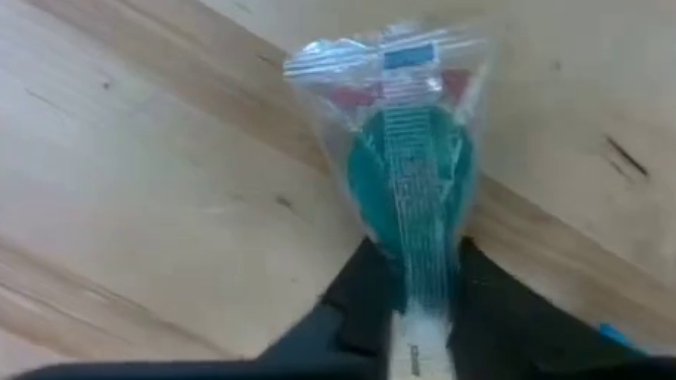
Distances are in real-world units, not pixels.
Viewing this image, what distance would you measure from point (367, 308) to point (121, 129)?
2.54 inches

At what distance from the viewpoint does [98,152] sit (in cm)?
10.5

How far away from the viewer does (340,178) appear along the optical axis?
9.9 cm

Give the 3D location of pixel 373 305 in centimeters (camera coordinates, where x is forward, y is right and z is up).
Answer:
(7.4, 0.6, -1.7)

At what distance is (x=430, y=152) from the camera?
0.088m

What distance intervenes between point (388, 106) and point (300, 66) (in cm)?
1.9

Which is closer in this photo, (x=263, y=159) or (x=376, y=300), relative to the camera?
(x=376, y=300)

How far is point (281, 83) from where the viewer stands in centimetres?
9.5

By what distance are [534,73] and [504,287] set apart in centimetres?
4.1

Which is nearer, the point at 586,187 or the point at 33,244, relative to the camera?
the point at 586,187

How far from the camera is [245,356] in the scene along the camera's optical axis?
11.9 cm

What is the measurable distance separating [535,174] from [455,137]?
0.071 ft

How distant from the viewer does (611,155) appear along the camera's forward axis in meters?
0.092

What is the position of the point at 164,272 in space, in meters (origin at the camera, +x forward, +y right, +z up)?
(0.113, -0.039, -0.019)

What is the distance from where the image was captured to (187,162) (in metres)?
0.103

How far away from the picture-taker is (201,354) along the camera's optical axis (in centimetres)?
12.0

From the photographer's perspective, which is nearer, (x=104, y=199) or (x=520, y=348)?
(x=520, y=348)
